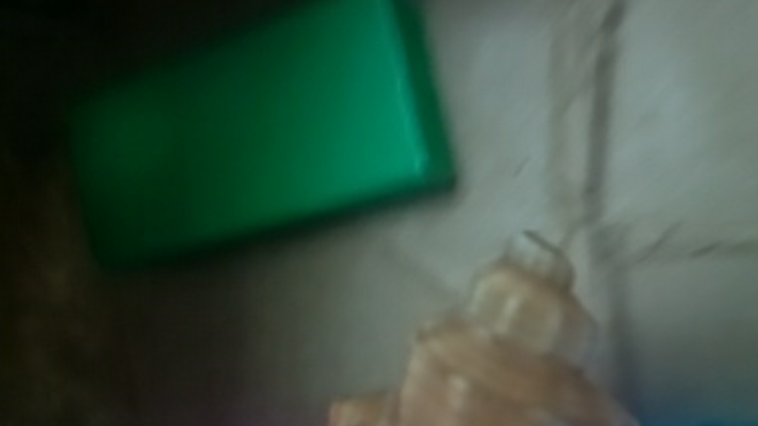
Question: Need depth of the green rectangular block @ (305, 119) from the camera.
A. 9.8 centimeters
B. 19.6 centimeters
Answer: A

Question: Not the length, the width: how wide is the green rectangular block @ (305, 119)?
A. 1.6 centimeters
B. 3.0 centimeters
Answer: B

